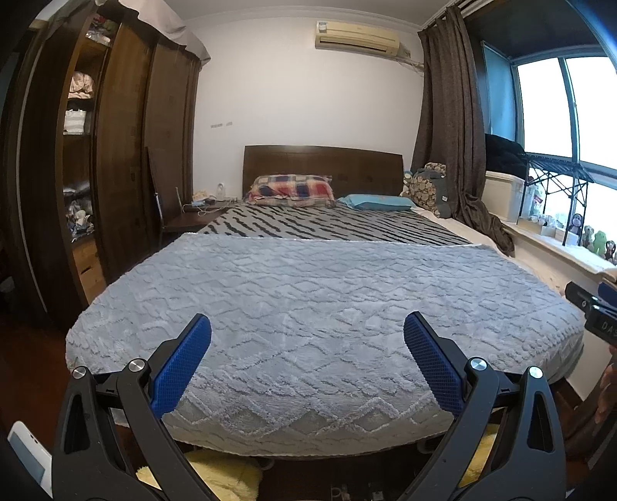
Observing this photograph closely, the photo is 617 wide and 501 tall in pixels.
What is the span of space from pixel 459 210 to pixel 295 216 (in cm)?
122.9

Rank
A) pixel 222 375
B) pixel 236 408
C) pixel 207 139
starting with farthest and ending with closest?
pixel 207 139 → pixel 222 375 → pixel 236 408

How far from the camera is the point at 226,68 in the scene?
5.699 feet

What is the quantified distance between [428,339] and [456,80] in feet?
6.742

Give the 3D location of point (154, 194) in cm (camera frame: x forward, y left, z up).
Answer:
(137.4, 108.0, 37.8)

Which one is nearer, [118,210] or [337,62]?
[118,210]

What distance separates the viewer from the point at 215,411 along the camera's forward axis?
0.888ft

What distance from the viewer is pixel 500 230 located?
3.677ft

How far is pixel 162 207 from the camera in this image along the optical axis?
4.800ft

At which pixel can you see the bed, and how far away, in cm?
(309, 308), 50.9 cm

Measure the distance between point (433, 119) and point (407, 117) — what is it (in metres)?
0.279

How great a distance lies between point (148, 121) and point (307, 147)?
1.375 meters

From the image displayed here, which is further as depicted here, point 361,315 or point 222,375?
point 361,315

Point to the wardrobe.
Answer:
(81, 154)

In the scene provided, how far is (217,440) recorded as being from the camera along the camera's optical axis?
0.850 ft

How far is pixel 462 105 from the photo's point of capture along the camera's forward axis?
4.089ft

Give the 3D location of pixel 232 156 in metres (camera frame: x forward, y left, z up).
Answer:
(2.043, 0.721, 0.866)

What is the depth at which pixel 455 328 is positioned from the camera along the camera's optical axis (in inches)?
16.31

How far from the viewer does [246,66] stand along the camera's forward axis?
174.9 centimetres
